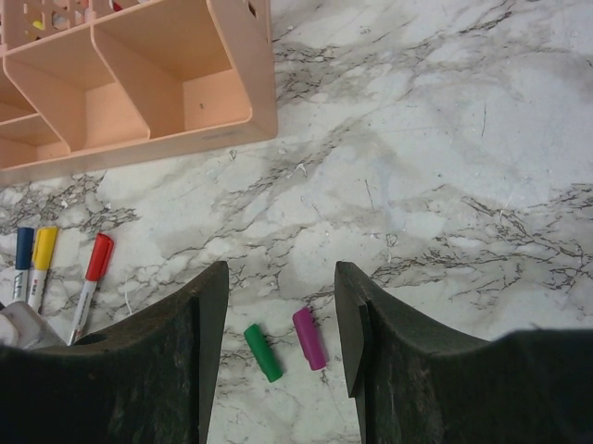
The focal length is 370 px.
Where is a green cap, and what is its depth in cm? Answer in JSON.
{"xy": [256, 341], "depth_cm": 26.0}
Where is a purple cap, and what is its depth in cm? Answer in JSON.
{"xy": [301, 318], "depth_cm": 25.0}
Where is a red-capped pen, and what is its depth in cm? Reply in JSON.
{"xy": [104, 242], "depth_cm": 31.3}
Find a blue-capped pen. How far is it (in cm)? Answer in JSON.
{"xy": [25, 235], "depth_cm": 34.8}
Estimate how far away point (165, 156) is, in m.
0.30
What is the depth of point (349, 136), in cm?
25.4
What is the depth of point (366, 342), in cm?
8.6
